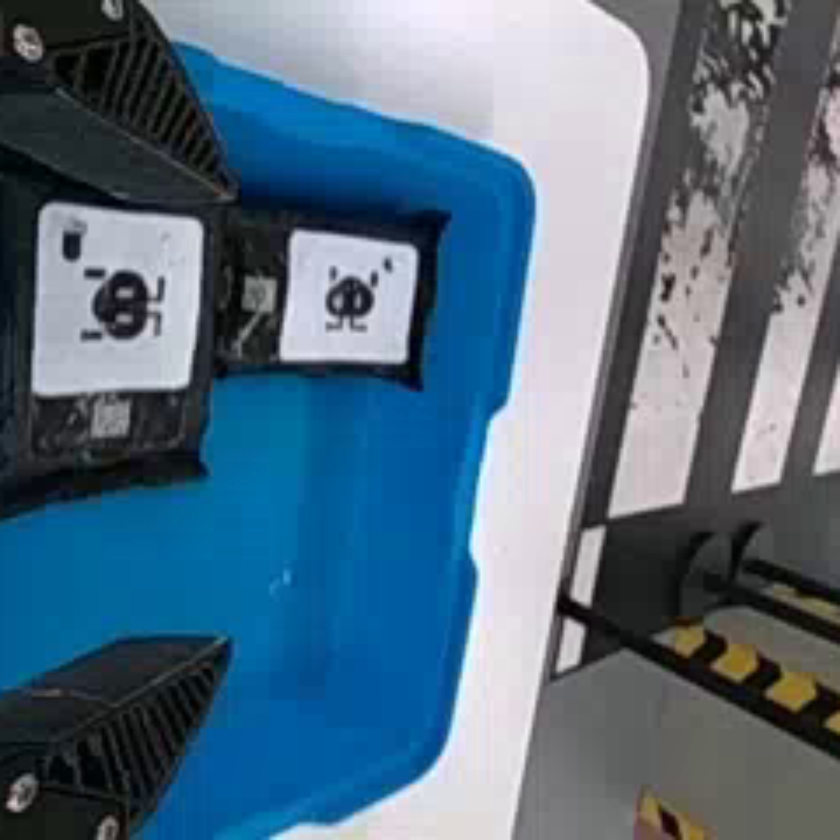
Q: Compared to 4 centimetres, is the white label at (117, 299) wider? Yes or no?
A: Yes
